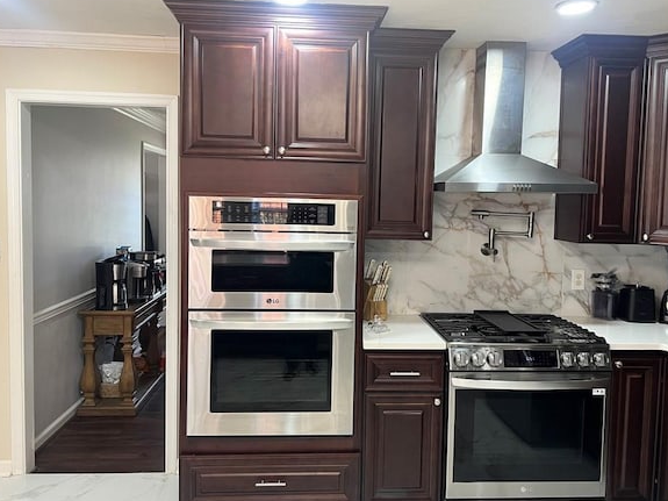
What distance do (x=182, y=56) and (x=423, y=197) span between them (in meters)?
1.34

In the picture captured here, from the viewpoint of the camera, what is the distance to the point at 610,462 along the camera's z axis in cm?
268

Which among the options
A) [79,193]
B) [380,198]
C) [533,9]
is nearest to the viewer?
[533,9]

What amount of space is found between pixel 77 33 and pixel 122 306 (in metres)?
1.98

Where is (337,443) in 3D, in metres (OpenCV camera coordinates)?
(0.02, 0.91, 2.59)

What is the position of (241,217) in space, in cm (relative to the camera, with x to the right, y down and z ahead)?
(-42, -15, 247)

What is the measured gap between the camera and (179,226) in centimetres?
281

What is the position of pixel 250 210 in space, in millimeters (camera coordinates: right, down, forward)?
(-378, -179, 2472)

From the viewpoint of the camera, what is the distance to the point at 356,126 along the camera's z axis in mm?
2505

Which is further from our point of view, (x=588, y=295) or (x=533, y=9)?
(x=588, y=295)

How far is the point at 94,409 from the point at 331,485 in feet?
7.15

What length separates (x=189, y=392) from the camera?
2523 mm

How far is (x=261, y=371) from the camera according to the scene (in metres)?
2.55

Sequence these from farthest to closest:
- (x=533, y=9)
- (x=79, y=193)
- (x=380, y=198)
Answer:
(x=79, y=193) > (x=380, y=198) > (x=533, y=9)

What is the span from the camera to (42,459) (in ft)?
10.9

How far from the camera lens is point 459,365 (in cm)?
253

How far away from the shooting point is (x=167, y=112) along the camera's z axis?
9.89 ft

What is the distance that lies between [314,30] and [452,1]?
616mm

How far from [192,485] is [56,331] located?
1.74 m

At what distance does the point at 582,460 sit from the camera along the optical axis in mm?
2608

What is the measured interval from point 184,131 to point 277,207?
54cm
